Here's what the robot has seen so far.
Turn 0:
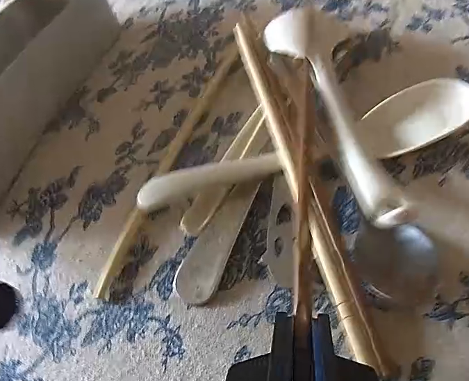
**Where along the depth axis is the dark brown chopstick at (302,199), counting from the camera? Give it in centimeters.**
roughly 16.0 centimeters

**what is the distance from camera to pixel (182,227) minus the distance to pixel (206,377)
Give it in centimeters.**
roughly 3.8 centimeters

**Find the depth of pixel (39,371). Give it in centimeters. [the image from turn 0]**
roughly 16.4 centimeters

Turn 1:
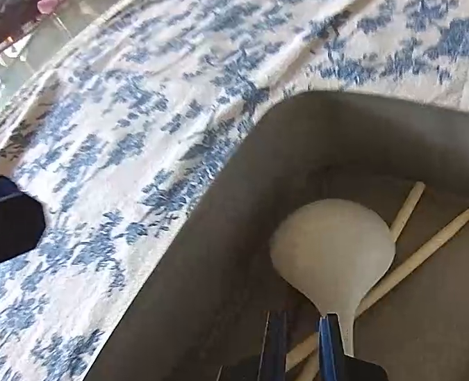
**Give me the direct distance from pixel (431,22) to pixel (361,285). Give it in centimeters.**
roughly 24.2 centimeters

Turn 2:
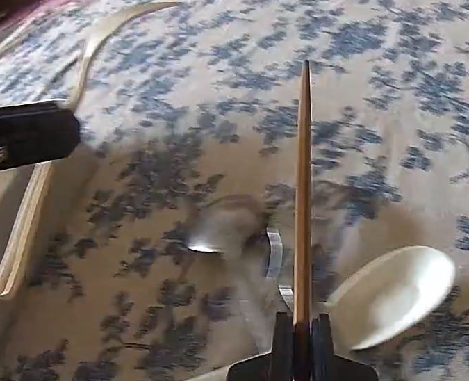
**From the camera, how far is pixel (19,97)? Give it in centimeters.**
roughly 48.5 centimeters

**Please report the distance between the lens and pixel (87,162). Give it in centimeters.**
roughly 30.3 centimeters

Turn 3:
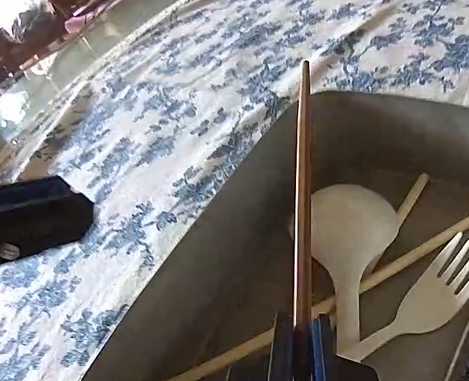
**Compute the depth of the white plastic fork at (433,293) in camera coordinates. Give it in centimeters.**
roughly 17.5 centimeters

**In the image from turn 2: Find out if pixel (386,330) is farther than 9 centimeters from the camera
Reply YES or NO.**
YES

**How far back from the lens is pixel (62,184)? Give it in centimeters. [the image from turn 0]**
roughly 23.1 centimeters

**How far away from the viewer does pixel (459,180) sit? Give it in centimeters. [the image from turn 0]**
roughly 16.2 centimeters

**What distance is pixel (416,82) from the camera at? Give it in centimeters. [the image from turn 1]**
roughly 25.4 centimeters

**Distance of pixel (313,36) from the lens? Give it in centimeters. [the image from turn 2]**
roughly 36.0 centimeters

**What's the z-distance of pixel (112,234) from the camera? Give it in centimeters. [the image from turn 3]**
roughly 29.5 centimeters

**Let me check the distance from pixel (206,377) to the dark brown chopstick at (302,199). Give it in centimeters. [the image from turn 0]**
roughly 7.5 centimeters

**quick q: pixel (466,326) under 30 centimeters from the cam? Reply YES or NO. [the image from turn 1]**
YES

